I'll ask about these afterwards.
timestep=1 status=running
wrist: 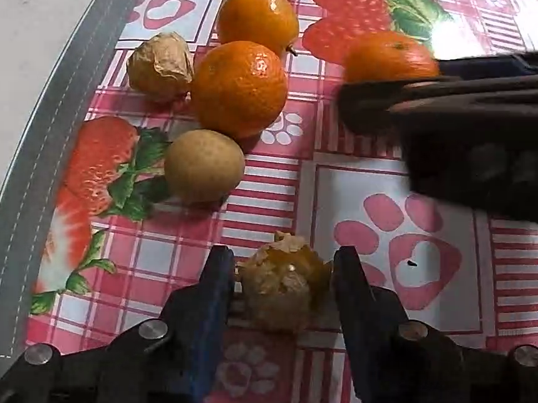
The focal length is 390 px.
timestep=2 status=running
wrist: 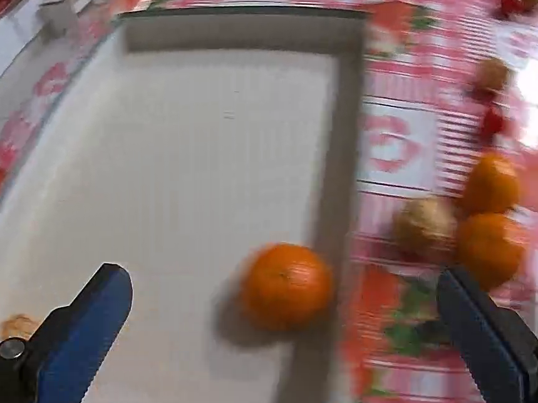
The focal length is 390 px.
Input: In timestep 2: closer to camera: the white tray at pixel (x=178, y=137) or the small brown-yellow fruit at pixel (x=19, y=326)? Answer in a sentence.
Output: The white tray at pixel (x=178, y=137) and the small brown-yellow fruit at pixel (x=19, y=326) differ in depth, and the closer of them is the small brown-yellow fruit.
